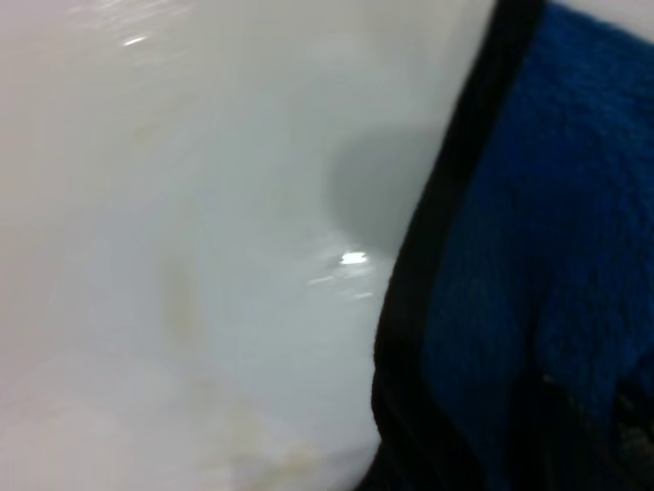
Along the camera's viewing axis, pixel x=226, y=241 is 14 cm out.
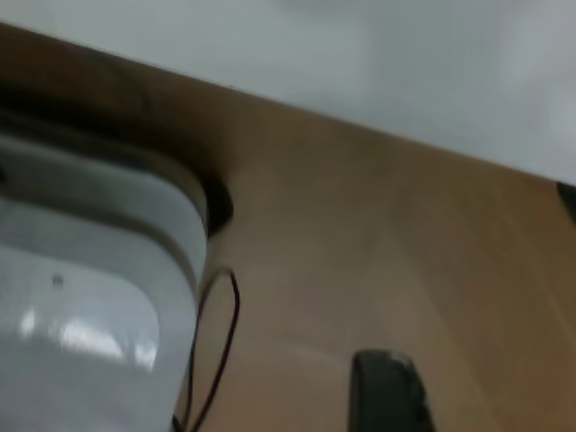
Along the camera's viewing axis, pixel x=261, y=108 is 108 cm out.
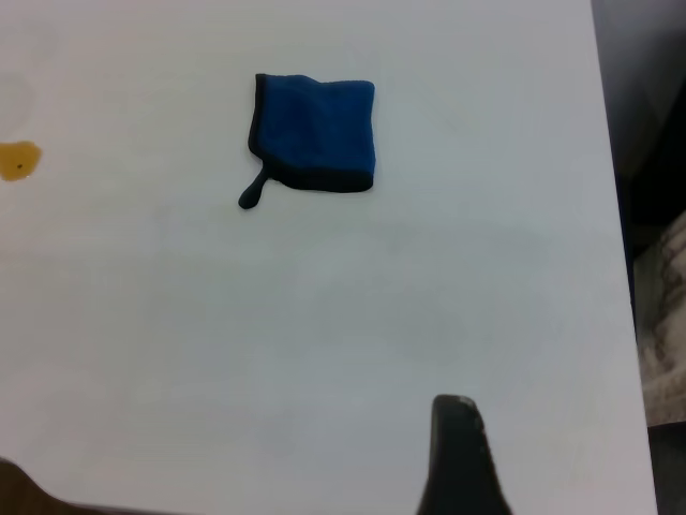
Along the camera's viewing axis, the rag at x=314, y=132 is 58 cm out.
